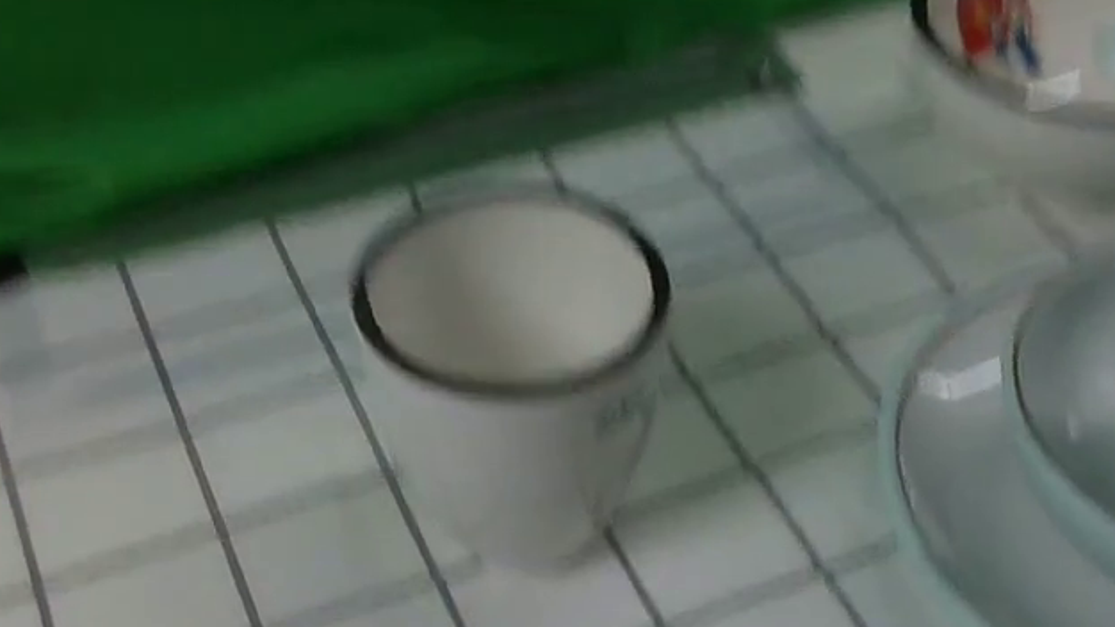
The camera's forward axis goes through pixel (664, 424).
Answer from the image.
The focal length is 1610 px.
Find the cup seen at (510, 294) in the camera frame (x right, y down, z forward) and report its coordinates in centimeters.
(-4.0, -3.4, 42.5)
